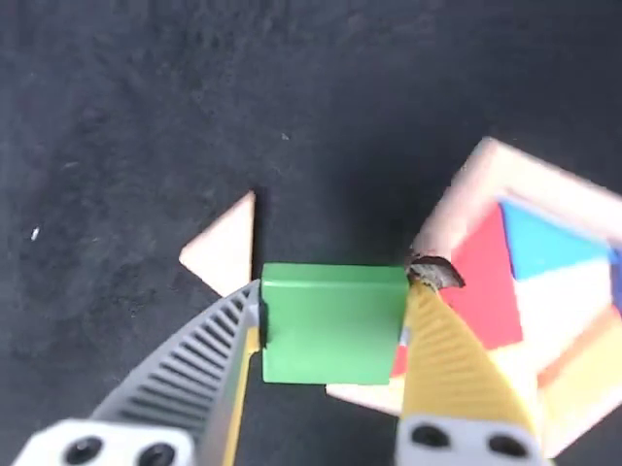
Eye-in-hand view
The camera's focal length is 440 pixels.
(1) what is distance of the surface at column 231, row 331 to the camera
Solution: About 102 mm
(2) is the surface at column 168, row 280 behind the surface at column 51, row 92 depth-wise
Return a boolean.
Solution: True
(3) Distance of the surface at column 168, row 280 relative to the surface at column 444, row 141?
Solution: About 104 mm
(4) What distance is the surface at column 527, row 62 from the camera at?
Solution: About 125 mm
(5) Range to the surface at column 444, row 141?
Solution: About 137 mm
